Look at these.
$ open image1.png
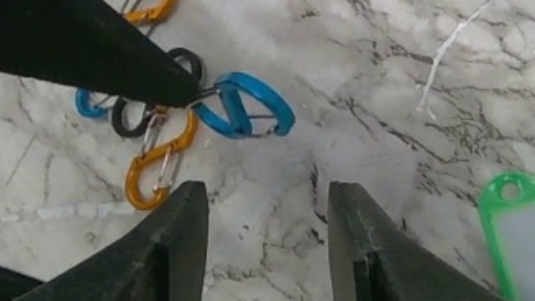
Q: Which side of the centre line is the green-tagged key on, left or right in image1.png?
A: right
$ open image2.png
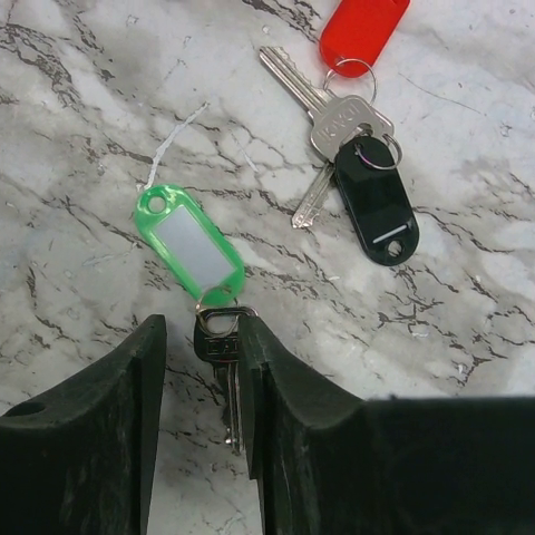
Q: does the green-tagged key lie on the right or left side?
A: left
